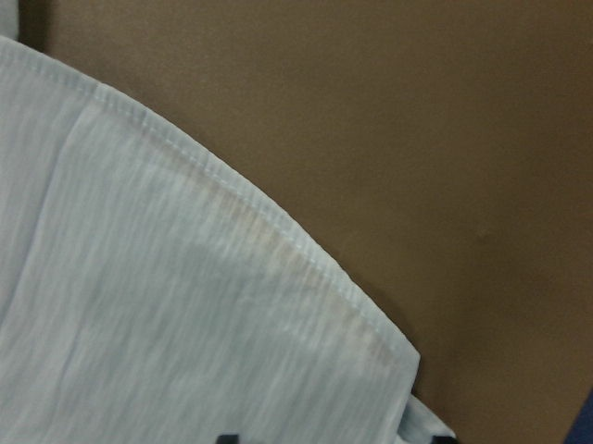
From the viewpoint of this shot, is the spot at pixel (48, 141) under 7 cm away?

No

what is distance of the spot at pixel (498, 430) to the camera
Round it. Reply in plain English.

Around 14 cm.

Could you check which is nearer to the camera, the spot at pixel (537, 277) or the spot at pixel (10, 200)? Reply in plain English.

The nearer one is the spot at pixel (537, 277).

Please tell me the depth of the spot at pixel (382, 230) as seen from the camera. Round it. Reply in plain English.

The camera is 15 cm from the spot at pixel (382, 230).

Judging from the image, how far is the spot at pixel (210, 97) from the spot at pixel (246, 184)? Round it. Reply in plain English.

Close to 4 cm.

Calculate the distance from the spot at pixel (537, 277) to the spot at pixel (498, 430). Round it. Reply in plain English.

I get 5 cm.

